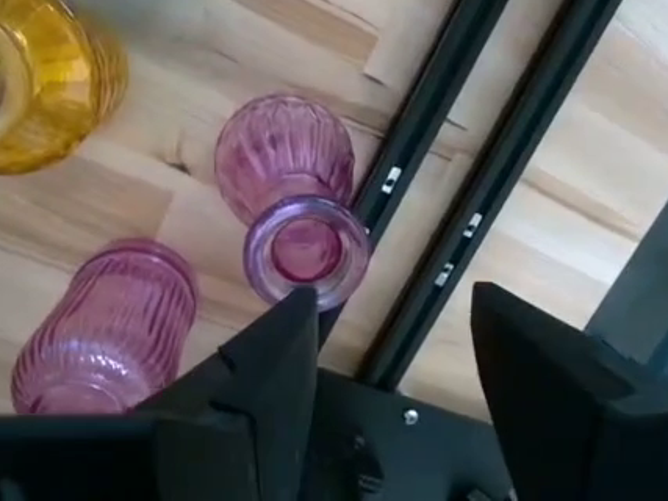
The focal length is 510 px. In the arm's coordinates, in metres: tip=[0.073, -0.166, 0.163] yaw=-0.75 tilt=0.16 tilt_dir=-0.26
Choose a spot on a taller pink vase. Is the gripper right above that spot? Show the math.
Taller pink vase: pixel (302, 245)
Spot straight below the gripper: (369, 254)
Gap right in the picture ≈ -0.018 m
Gap up in the picture ≈ 0.003 m
Picture right, in the arm's axes = (cos(yaw), sin(yaw)) = (cos(-0.75), sin(-0.75)) = (0.732, -0.682)
Picture up, in the arm's axes = (-sin(yaw), cos(yaw)) = (0.682, 0.732)
Move = gap right × picture right + gap up × picture up = -0.018 × (0.732, -0.682) + 0.003 × (0.682, 0.732) = (-0.011, 0.014) m
New position = tip + move = (0.073, -0.166) + (-0.011, 0.014) = (0.062, -0.152) m
Length of the move = √((-0.011)² + 0.014²) = 0.018 m
Lined up (within 0.02 m)? 0.018 < 0.02, so yes
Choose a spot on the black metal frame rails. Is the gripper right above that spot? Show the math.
Black metal frame rails: pixel (501, 173)
Spot straight below the gripper: (369, 254)
Gap right in the picture ≈ 0.100 m
Gap up in the picture ≈ -0.006 m, ignoring height (the point only appears above the landing spot because of the viewpoint)
Picture right, in the arm's axes = (cos(yaw), sin(yaw)) = (cos(-0.75), sin(-0.75)) = (0.732, -0.682)
Picture up, in the arm's axes = (-sin(yaw), cos(yaw)) = (0.682, 0.732)
Move = gap right × picture right + gap up × picture up = 0.100 × (0.732, -0.682) + (-0.006) × (0.682, 0.732) = (0.069, -0.073) m
New position = tip + move = (0.073, -0.166) + (0.069, -0.073) = (0.142, -0.239) m
Length of the move = √(0.069² + (-0.073)²) = 0.100 m
Lined up (within 0.02 m)? 0.100 ≥ 0.02, so no
